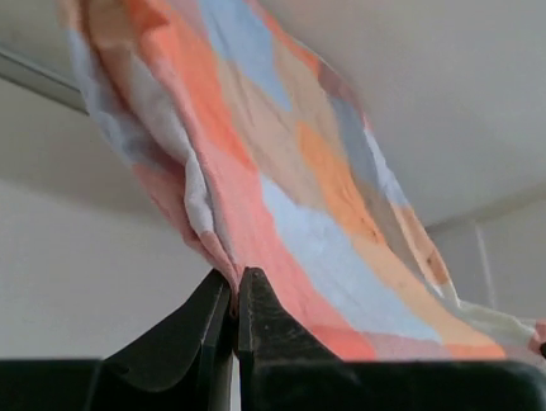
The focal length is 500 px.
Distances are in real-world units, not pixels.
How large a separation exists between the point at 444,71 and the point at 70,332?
480mm

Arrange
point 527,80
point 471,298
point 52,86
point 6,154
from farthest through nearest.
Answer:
1. point 471,298
2. point 527,80
3. point 52,86
4. point 6,154

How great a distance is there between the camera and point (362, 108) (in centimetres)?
61.9

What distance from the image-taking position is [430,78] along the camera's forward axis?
58.4 cm

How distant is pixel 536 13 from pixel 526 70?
92mm

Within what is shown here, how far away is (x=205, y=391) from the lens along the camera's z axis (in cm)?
7.8

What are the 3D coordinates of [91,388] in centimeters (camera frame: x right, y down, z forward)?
(-1.4, 1.4, 3.6)

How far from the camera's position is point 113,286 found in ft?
1.544

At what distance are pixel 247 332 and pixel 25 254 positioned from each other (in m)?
0.391

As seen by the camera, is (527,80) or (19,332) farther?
(527,80)

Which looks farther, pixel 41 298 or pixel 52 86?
pixel 52 86

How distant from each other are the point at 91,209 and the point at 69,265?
0.068 meters

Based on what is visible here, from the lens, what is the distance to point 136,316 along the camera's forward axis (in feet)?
1.573

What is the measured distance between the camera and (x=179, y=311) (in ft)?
0.339

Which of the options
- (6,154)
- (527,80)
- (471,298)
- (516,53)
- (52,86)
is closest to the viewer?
(6,154)

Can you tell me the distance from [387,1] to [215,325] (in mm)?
451

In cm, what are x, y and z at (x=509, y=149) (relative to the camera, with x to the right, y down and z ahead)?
(35.1, -8.3, 74.8)

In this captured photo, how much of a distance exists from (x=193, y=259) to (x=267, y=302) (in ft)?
1.540

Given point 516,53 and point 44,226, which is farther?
point 516,53

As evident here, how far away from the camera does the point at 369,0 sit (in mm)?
473

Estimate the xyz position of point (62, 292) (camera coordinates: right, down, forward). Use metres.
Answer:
(-0.187, 0.077, 0.430)

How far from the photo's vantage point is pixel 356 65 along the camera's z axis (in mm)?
553

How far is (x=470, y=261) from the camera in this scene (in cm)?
95.0
